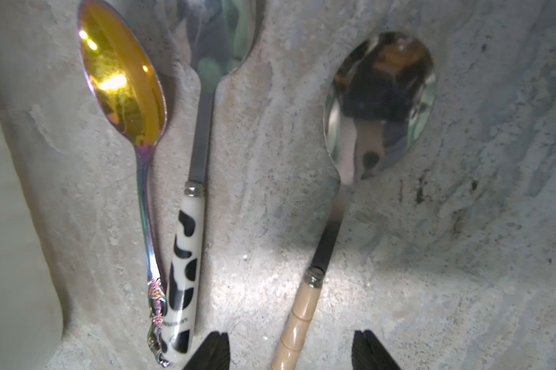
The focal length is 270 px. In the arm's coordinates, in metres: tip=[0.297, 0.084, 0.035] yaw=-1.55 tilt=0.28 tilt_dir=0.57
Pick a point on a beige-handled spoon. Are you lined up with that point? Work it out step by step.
Beige-handled spoon: at (300, 321)
Going straight down, the gripper lands at: (291, 303)
Error right in the image ≈ 0.004 m
Error up in the image ≈ -0.007 m
Image right, in the arm's axes = (cos(yaw), sin(yaw)) = (cos(-1.55), sin(-1.55)) = (0.021, -1.000)
Image up, in the arm's axes = (-sin(yaw), cos(yaw)) = (1.000, 0.021)
Move = error right × image right + error up × image up = 0.004 × (0.021, -1.000) + (-0.007) × (1.000, 0.021) = (-0.007, -0.004) m
Target = tip + move = (0.297, 0.084) + (-0.007, -0.004) = (0.290, 0.080) m
Distance to move = √((-0.007)² + (-0.004)²) = 0.008 m
Lined up (within 0.02 m)? 0.008 < 0.02, so yes
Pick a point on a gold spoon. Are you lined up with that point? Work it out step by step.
Gold spoon: at (122, 78)
Going straight down, the gripper lands at: (291, 303)
Error right in the image ≈ -0.064 m
Error up in the image ≈ 0.087 m
Image right, in the arm's axes = (cos(yaw), sin(yaw)) = (cos(-1.55), sin(-1.55)) = (0.021, -1.000)
Image up, in the arm's axes = (-sin(yaw), cos(yaw)) = (1.000, 0.021)
Move = error right × image right + error up × image up = -0.064 × (0.021, -1.000) + 0.087 × (1.000, 0.021) = (0.086, 0.066) m
Target = tip + move = (0.297, 0.084) + (0.086, 0.066) = (0.383, 0.150) m
Distance to move = √(0.086² + 0.066²) = 0.108 m
Lined up (within 0.02 m)? 0.108 ≥ 0.02, so no
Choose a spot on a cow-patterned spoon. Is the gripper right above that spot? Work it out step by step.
Cow-patterned spoon: at (185, 247)
Going straight down, the gripper lands at: (291, 303)
Error right in the image ≈ -0.048 m
Error up in the image ≈ 0.022 m
Image right, in the arm's axes = (cos(yaw), sin(yaw)) = (cos(-1.55), sin(-1.55)) = (0.021, -1.000)
Image up, in the arm's axes = (-sin(yaw), cos(yaw)) = (1.000, 0.021)
Move = error right × image right + error up × image up = -0.048 × (0.021, -1.000) + 0.022 × (1.000, 0.021) = (0.021, 0.048) m
Target = tip + move = (0.297, 0.084) + (0.021, 0.048) = (0.318, 0.132) m
Distance to move = √(0.021² + 0.048²) = 0.052 m
Lined up (within 0.02 m)? 0.052 ≥ 0.02, so no
